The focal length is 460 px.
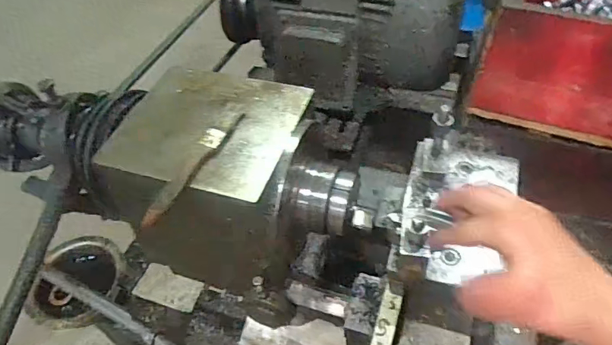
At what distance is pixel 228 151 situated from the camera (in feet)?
1.424

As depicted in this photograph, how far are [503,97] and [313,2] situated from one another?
0.299 meters

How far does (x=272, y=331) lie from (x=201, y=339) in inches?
4.62

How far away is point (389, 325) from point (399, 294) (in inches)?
1.38

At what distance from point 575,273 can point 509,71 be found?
0.334 m

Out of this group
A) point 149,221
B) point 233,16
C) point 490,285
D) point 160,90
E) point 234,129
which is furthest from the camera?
point 233,16

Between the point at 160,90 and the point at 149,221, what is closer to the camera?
the point at 149,221

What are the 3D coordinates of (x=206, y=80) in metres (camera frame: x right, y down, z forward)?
(-0.108, -0.099, 0.503)

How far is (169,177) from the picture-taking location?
0.412m

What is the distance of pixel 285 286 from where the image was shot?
528mm

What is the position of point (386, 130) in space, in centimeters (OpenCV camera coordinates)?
(17.4, -9.1, 99.7)

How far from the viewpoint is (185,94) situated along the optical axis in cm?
49.5

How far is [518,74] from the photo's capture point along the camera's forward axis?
21.90 inches

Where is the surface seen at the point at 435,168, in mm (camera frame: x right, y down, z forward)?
(145, -5, 518)

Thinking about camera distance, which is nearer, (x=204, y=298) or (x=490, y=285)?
(x=490, y=285)

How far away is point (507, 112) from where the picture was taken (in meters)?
0.590

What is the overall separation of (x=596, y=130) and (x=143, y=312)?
64.3cm

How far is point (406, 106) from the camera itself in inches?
37.08

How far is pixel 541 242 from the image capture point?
0.296 metres

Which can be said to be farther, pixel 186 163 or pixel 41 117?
pixel 41 117

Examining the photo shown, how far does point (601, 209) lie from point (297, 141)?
624mm

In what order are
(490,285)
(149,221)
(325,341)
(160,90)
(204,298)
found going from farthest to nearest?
(204,298) → (325,341) → (160,90) → (149,221) → (490,285)

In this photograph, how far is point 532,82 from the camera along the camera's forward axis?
555mm
